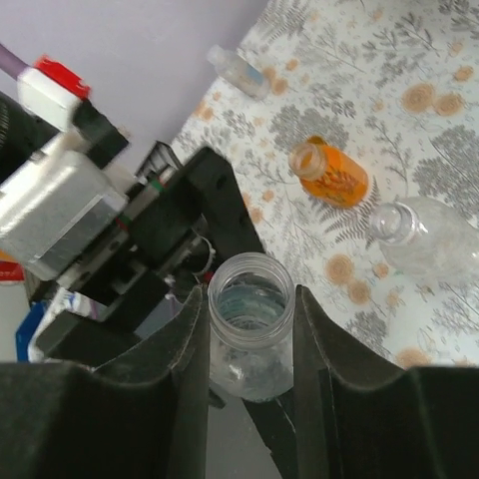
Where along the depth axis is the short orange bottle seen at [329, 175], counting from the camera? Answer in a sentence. The distance between the lens and the short orange bottle seen at [329, 175] is 451mm.
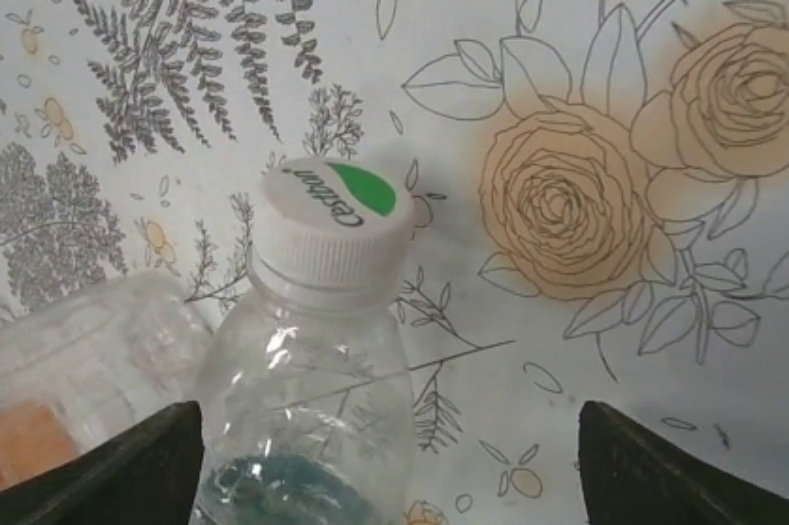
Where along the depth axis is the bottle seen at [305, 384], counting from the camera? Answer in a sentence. The distance between the lens and the bottle seen at [305, 384] is 172mm.
